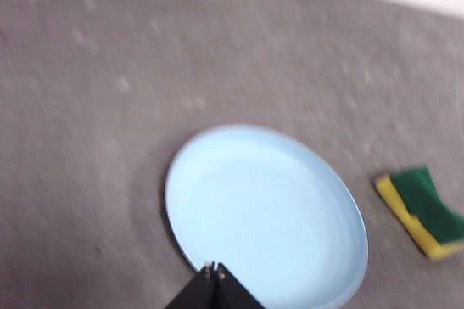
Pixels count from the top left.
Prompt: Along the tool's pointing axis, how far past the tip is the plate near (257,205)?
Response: Something like 9.3 inches.

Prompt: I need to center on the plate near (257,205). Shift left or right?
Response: Hmm, right.

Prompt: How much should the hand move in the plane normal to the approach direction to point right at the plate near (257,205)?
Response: Go 1.7 inches right and 2.7 inches down.

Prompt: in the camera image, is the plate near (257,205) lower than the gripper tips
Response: No.

